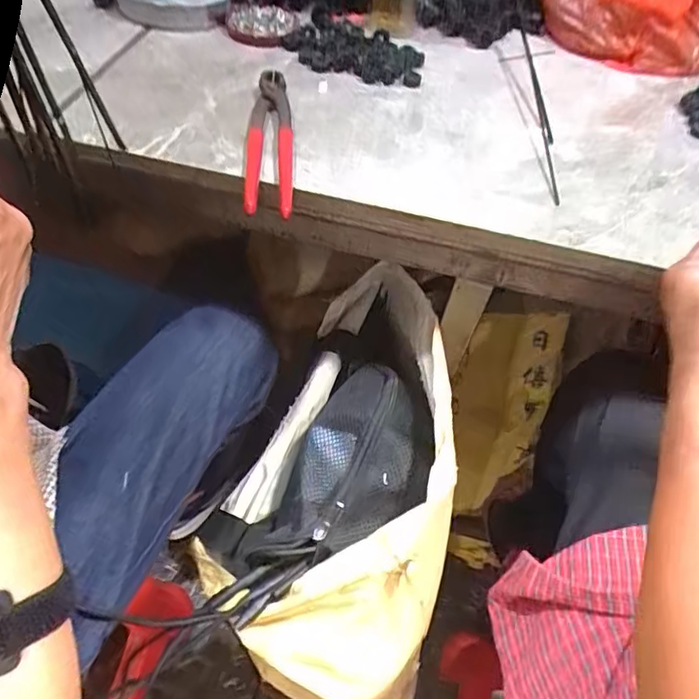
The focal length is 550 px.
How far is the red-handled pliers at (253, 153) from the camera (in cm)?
49.9
